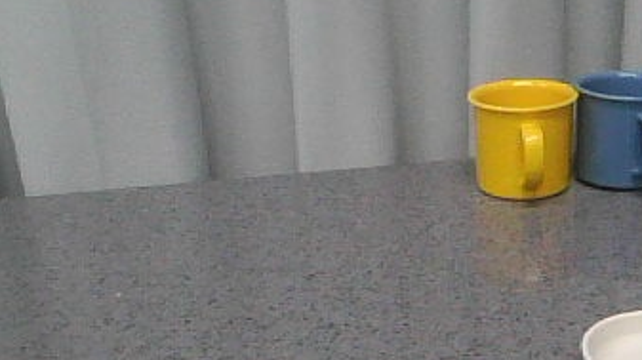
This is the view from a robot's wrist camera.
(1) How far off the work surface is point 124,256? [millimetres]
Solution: It's 0 millimeters up.
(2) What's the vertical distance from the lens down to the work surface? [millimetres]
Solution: It's 237 millimeters up.
